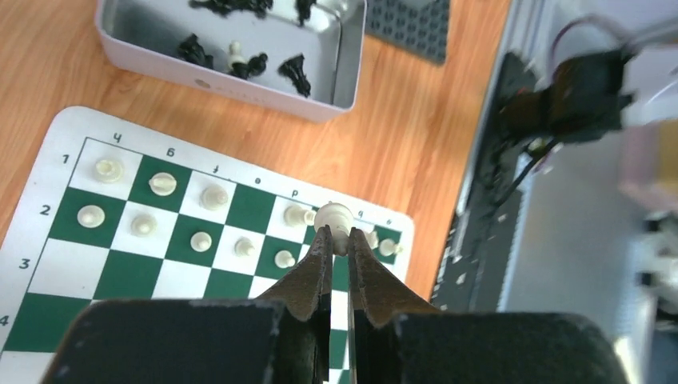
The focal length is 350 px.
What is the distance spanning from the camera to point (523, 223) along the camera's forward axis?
494 mm

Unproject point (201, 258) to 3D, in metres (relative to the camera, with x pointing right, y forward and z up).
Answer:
(-0.118, 0.283, -0.052)

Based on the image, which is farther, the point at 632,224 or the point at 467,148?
the point at 632,224

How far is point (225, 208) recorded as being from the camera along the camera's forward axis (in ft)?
0.964

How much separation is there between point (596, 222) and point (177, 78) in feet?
2.209

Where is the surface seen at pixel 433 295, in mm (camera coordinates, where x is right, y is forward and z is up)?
(105, 410, -119)

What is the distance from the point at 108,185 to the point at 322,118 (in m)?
0.179

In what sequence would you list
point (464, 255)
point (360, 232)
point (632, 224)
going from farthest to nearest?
point (632, 224) > point (464, 255) > point (360, 232)

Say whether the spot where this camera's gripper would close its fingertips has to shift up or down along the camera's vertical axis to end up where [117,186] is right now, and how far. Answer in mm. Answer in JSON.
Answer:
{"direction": "up", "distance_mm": 25}

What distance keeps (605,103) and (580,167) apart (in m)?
0.281

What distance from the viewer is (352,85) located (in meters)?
0.311

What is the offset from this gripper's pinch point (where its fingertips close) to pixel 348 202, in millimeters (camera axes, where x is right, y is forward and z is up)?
(5, 204, 10)

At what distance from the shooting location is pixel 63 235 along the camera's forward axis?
239mm

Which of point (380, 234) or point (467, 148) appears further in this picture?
point (467, 148)

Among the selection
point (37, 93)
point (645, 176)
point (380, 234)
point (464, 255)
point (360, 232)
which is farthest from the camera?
point (645, 176)

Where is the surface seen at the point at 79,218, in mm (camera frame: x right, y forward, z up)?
(-187, 241, -16)

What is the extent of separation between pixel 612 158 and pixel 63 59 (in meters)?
0.801

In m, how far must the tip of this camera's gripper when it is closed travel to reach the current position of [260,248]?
0.177

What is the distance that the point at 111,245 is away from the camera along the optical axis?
253 millimetres

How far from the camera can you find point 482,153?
0.450m

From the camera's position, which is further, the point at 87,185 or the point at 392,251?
the point at 392,251

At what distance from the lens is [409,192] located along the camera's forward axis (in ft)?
1.294

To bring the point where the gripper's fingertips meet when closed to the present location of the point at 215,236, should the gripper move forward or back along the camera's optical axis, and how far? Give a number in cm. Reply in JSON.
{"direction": "forward", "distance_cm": 14.0}

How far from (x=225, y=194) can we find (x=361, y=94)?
0.575 feet

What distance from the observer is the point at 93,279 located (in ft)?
0.810

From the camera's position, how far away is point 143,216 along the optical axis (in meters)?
0.263

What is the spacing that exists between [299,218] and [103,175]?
156 millimetres
